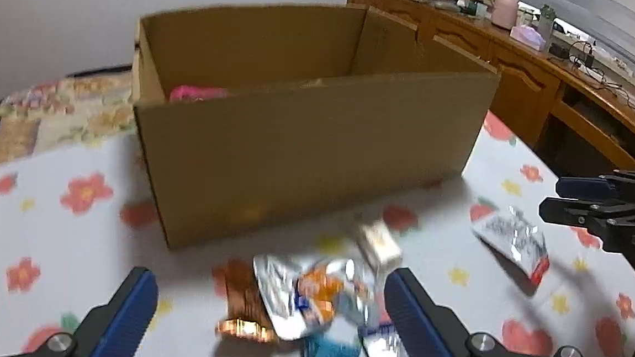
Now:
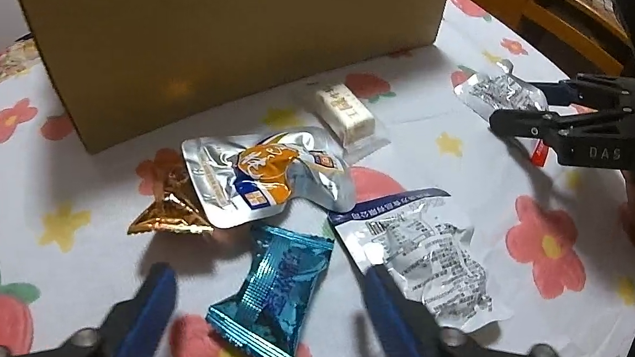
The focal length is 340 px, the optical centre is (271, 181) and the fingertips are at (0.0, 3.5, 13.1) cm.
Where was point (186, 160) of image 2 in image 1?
[257, 275]
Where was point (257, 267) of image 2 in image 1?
out of view
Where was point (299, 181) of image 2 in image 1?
[341, 304]
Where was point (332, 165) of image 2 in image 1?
[366, 292]
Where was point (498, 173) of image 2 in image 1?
[494, 300]
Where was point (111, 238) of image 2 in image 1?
[190, 327]
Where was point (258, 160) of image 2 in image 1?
[313, 287]
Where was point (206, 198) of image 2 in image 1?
[272, 310]
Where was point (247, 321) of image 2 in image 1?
out of view
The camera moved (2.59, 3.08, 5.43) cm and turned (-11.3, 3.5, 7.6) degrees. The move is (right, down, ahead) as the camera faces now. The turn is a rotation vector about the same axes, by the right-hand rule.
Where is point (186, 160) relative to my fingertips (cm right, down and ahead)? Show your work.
Match in image 1: (257, 275)
Lens distortion: small
With the camera's turn undone = (257, 275) rotated by (11.3, -3.5, -7.6) degrees = (245, 208)
Shift in x = 245 - 186 = 59 px
Pixels from centre = 245 - 271 = -26 px
Depth = (focal length * move right - pixels from centre * move ahead) / shift = (340 * 2.59 - (-26) * 5.43) / 59 = (880.6 - (-141.18)) / 59 = 1021.78 / 59 = 17.3 cm
Right of the camera = (x - centre x) * depth / focal length = (186 - 271) * 17.3 / 340 = -4.3 cm
Down from the camera = (y - centre y) * depth / focal length = (160 - 181) * 17.3 / 340 = -1.1 cm
From the fingertips = (right, down, depth) - fingertips = (-4.3, -1.1, 17.3) - (0.0, 3.5, 13.1) = (-4.3, -4.6, 4.2) cm
Is that point where the fingertips would close? no
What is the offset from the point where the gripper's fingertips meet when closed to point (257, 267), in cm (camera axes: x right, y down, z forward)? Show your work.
Match in image 1: out of view, so can't triangulate
Depth by eye ~ 12.2 cm
Right of the camera = (x - centre x) * depth / focal length = (257 - 271) * 12.2 / 340 = -0.5 cm
Down from the camera = (y - centre y) * depth / focal length = (267 - 181) * 12.2 / 340 = 3.1 cm
From the fingertips = (right, down, depth) - fingertips = (-0.5, 3.1, 12.2) - (0.0, 3.5, 13.1) = (-0.5, -0.4, -0.9) cm
Is that point where the fingertips would close? yes
